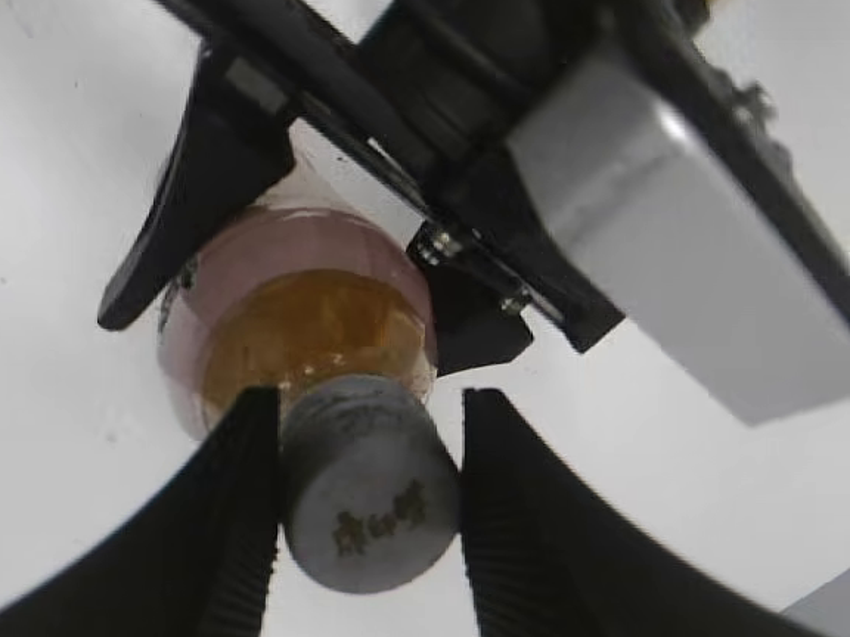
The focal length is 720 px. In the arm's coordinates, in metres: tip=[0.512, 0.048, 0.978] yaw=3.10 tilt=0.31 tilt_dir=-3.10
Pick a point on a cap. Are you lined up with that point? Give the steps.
Cap: at (371, 507)
Spot straight below the gripper: (374, 447)
Error right in the picture ≈ -0.004 m
Error up in the picture ≈ -0.003 m
Picture right, in the arm's axes = (cos(yaw), sin(yaw)) = (cos(3.10), sin(3.10)) = (-0.999, 0.042)
Picture up, in the arm's axes = (-sin(yaw), cos(yaw)) = (-0.042, -0.999)
Move = error right × picture right + error up × picture up = -0.004 × (-0.999, 0.042) + (-0.003) × (-0.042, -0.999) = (0.004, 0.003) m
Goal = tip + move = (0.512, 0.048) + (0.004, 0.003) = (0.516, 0.051) m
Distance to move = √(0.004² + 0.003²) = 0.005 m
Lined up (within 0.02 m)? 0.005 < 0.02, so yes
